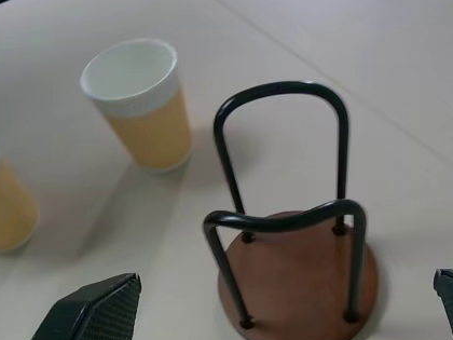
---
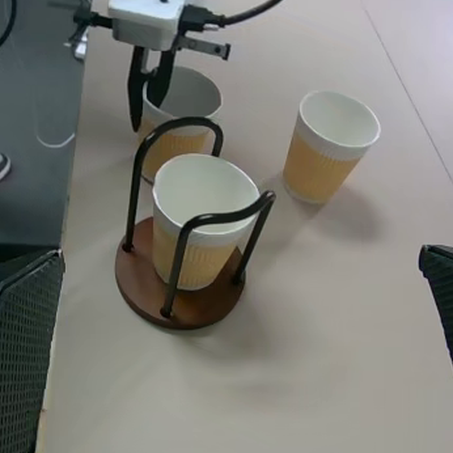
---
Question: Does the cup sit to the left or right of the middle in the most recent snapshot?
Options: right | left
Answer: right

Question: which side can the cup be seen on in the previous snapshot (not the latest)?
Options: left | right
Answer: left

